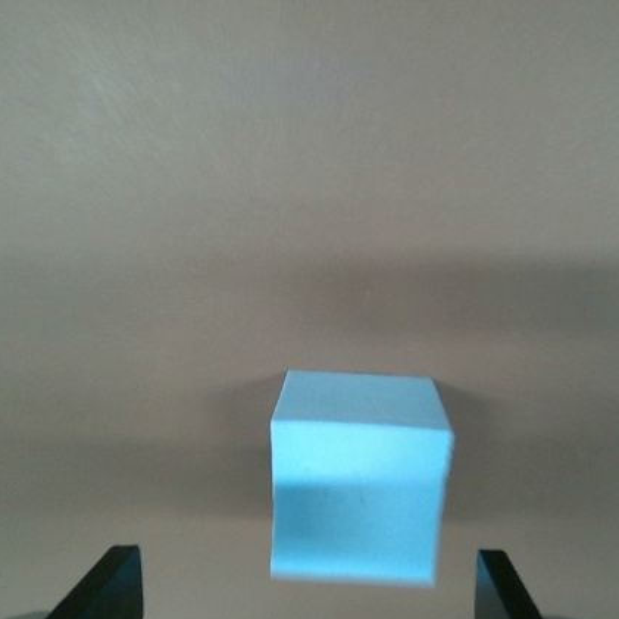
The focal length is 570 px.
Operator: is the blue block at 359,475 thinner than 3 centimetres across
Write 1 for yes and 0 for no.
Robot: 0
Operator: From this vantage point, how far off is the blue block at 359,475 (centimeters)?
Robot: 19.5
